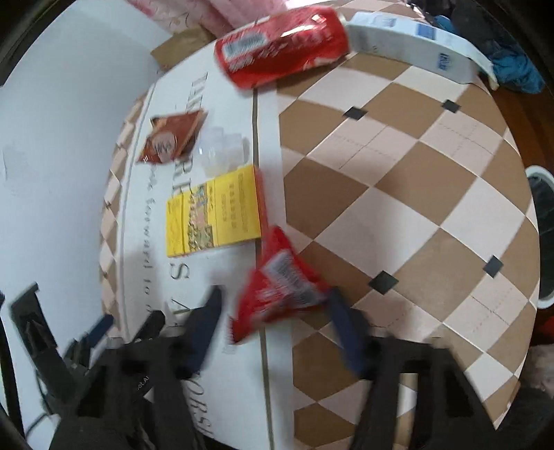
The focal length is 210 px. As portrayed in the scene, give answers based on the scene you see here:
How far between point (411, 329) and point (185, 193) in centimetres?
20.2

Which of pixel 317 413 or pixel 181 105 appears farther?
pixel 181 105

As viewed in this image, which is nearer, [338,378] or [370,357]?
[370,357]

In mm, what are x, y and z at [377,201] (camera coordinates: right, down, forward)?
(62, -20, 117)

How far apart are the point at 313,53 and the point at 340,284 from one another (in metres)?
0.168

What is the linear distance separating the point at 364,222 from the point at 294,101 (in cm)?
11.3

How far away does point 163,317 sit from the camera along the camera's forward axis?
0.164 m

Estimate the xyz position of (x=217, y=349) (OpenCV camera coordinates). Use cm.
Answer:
(-4.7, 9.3, 15.2)

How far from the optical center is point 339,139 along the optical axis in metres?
0.131

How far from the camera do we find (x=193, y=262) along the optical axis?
17.3cm

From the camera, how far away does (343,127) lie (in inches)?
5.15

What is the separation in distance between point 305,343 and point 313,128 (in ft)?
0.490

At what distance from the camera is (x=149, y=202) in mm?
220

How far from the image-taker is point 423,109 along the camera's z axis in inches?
4.12

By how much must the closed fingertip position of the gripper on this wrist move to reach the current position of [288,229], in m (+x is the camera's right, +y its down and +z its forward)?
(0.008, -0.040, 0.011)

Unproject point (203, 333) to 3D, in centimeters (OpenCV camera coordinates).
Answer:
(-3.0, 4.1, 7.9)

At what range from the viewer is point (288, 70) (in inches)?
5.18

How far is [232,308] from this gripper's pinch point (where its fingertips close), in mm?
43

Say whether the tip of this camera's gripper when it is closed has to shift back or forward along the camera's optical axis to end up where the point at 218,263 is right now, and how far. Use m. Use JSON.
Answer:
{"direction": "forward", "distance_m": 0.032}

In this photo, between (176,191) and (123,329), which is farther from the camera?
(123,329)

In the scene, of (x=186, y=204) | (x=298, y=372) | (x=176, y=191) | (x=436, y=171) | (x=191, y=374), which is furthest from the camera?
(x=176, y=191)

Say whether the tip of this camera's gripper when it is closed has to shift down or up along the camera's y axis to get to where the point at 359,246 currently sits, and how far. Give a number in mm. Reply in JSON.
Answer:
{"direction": "up", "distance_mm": 29}

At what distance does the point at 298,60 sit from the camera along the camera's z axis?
123 millimetres

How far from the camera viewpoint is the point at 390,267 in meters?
0.110

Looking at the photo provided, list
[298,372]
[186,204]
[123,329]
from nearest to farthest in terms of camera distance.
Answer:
[298,372]
[186,204]
[123,329]

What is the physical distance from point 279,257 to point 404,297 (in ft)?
0.256

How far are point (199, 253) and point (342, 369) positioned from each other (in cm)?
14.1
